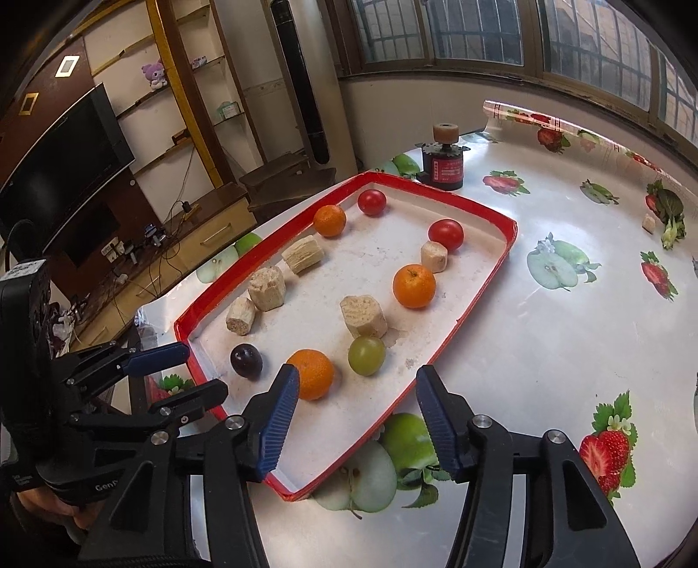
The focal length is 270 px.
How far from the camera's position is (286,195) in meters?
1.044

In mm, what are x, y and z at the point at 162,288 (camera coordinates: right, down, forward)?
(-1233, -80, 1391)

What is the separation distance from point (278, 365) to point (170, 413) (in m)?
0.103

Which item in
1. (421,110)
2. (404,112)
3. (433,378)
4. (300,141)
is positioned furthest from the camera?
(300,141)

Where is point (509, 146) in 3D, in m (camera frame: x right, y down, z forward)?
(0.314, -0.316, 0.416)

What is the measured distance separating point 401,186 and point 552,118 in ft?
1.187

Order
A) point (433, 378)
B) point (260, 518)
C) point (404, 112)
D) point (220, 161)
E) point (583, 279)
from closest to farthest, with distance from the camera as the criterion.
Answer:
point (433, 378) → point (260, 518) → point (583, 279) → point (404, 112) → point (220, 161)

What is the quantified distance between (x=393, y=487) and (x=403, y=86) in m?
1.836

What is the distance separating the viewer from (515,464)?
0.201 feet

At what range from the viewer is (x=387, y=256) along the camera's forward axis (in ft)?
0.858

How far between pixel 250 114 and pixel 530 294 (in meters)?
1.986

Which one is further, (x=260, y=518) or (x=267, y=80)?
(x=267, y=80)

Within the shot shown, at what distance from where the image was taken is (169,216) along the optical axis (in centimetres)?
159.1

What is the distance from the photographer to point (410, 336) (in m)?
0.202

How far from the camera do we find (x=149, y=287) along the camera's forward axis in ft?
4.346

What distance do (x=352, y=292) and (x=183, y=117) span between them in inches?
75.86

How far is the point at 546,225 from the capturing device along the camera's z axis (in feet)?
0.841

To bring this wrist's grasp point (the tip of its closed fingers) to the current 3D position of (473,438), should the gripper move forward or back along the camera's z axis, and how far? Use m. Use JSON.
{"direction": "back", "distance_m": 0.059}

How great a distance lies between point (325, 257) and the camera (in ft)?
0.910

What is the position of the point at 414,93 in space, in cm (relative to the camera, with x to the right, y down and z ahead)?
(35.4, -124.9, 123.9)

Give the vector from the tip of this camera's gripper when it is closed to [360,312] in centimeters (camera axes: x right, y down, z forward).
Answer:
(0.2, -2.9, 6.0)

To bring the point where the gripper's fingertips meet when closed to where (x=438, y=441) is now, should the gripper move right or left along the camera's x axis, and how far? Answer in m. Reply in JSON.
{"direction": "right", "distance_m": 0.028}

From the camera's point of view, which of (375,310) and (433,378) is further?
(375,310)

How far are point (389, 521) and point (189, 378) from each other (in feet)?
0.686

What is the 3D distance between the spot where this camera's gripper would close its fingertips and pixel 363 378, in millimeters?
62

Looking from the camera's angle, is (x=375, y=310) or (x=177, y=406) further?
(x=375, y=310)

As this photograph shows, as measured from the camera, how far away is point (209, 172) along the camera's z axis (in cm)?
159.1
